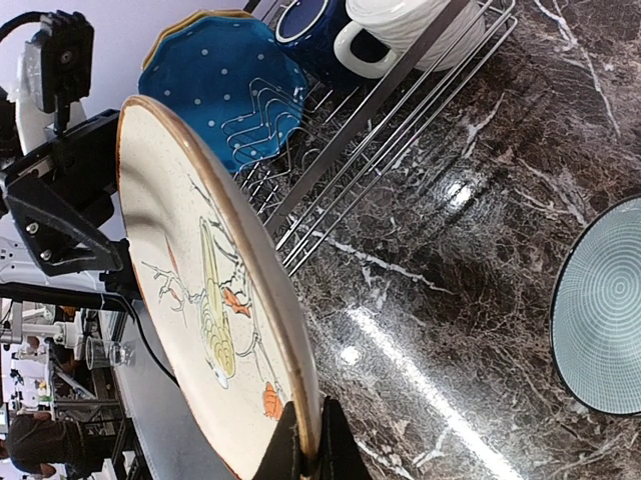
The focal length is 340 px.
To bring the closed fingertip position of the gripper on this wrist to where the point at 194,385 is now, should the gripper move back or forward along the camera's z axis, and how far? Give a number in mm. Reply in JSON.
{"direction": "forward", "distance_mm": 92}

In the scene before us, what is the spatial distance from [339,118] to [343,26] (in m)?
0.123

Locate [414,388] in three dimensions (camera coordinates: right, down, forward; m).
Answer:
(0.087, 0.126, 0.264)

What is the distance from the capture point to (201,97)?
0.359m

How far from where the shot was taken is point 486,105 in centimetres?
25.7

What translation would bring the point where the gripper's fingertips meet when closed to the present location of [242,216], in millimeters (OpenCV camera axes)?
(-15, -57, -22)

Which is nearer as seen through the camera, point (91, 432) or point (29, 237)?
point (29, 237)

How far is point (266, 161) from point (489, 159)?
0.300m

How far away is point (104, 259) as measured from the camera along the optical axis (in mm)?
160

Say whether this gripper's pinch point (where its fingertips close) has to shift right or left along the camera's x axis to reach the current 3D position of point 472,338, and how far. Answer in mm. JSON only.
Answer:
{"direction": "right", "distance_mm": 125}

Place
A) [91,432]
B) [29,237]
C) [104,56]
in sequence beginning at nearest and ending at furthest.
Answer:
[29,237], [104,56], [91,432]

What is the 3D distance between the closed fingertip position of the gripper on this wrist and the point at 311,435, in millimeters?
26

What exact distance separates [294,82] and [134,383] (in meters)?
0.743

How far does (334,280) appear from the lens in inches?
13.65

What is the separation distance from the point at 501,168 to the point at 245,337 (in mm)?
236

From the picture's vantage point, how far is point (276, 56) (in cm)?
35.2

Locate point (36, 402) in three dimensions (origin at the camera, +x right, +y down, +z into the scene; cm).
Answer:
(-265.9, 156.9, 232.1)

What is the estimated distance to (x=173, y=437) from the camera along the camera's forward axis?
53.4 centimetres

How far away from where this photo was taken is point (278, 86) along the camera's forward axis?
37.6 cm

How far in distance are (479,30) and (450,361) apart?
27.8 cm

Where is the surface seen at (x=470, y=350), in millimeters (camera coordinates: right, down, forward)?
(124, 86, 239)

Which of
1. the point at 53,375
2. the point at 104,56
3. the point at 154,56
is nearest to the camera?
the point at 154,56

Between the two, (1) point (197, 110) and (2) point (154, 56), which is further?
(1) point (197, 110)

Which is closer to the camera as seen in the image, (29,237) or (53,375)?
(29,237)

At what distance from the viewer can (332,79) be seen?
1.080ft

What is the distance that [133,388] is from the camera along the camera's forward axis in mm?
708

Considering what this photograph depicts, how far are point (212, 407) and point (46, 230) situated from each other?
0.143m
